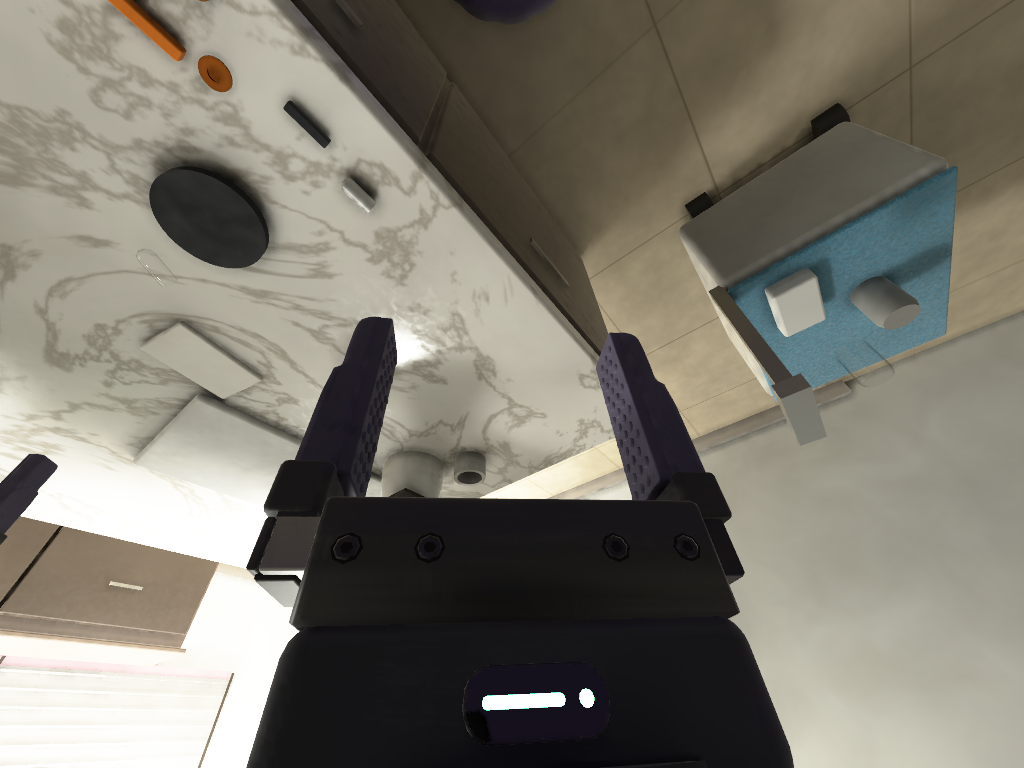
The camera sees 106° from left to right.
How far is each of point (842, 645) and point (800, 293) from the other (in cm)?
171.0

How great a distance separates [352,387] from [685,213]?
1728 millimetres

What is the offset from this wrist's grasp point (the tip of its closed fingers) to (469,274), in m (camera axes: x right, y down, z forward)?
(-0.073, -0.184, 0.565)

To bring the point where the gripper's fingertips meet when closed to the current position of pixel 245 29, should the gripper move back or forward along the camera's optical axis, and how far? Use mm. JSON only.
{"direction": "forward", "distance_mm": 321}

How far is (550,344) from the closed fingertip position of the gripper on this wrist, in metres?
0.70

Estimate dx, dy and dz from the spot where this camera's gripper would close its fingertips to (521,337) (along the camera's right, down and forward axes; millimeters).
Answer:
(23, -84, 677)

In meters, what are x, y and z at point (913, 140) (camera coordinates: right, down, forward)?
(1.423, -0.863, 1.368)

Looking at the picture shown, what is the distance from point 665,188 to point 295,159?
1.32 meters

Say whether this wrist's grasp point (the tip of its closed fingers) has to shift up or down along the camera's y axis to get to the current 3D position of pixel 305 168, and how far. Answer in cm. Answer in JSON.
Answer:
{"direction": "up", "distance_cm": 29.8}

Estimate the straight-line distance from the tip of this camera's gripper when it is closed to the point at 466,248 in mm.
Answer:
577

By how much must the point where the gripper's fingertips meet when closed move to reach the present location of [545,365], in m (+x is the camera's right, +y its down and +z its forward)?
(0.079, -0.028, 0.739)

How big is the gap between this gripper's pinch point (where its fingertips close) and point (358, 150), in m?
0.56

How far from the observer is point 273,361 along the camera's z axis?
0.82 m

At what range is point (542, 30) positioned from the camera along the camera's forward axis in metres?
1.11

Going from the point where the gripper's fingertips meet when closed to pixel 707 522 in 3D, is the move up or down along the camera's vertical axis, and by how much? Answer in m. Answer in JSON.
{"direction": "down", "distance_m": 0.043}

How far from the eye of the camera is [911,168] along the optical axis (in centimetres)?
101.3

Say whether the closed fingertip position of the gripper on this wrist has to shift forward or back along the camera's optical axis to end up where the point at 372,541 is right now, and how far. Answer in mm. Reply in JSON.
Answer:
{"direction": "back", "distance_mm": 67}

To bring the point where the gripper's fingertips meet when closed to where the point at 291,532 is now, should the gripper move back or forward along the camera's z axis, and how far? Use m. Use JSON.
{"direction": "back", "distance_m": 0.060}

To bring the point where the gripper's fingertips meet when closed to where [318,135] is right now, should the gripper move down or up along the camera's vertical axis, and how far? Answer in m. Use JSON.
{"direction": "up", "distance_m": 0.322}

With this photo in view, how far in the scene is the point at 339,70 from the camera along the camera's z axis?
19.12 inches
